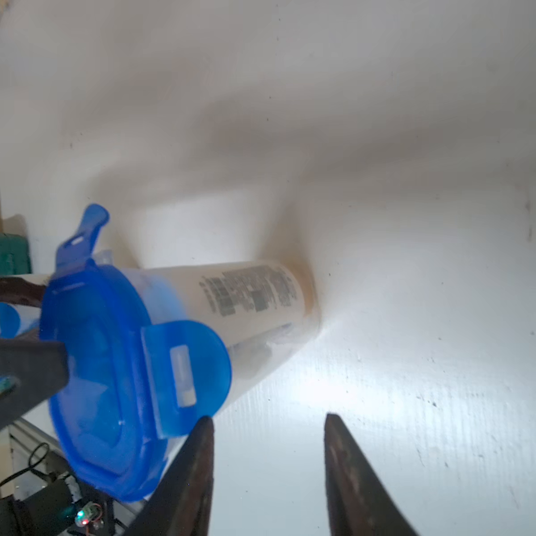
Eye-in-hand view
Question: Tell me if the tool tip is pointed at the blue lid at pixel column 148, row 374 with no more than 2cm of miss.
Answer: No

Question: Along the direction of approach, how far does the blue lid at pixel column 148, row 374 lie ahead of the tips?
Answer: About 1.7cm

